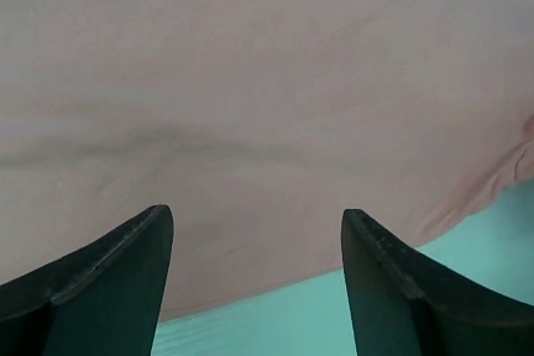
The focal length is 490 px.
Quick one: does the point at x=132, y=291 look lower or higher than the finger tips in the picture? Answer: lower
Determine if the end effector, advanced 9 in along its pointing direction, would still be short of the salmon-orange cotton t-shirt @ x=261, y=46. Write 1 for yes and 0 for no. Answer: 0
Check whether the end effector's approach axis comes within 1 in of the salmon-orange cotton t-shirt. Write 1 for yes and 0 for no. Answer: 0
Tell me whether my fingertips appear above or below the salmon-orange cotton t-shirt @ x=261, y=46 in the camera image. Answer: below
